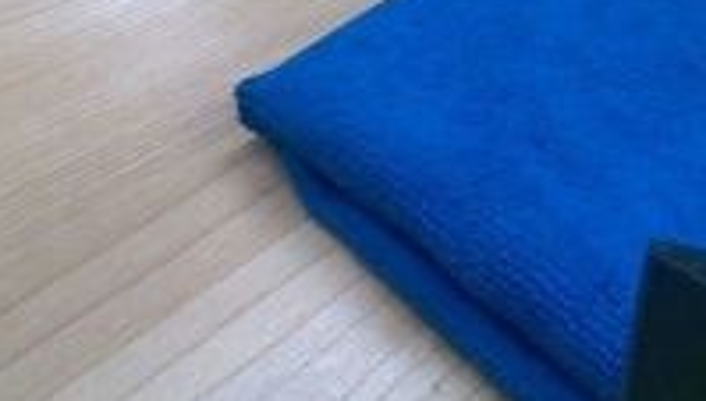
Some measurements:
how far away is the point at (235, 275) from the camera in this shot
(in cm)
Answer: 15.9
what depth is the point at (122, 33) at
(in cm)
Answer: 19.8
Say the depth of the point at (604, 5). (in cm)
Answer: 19.3
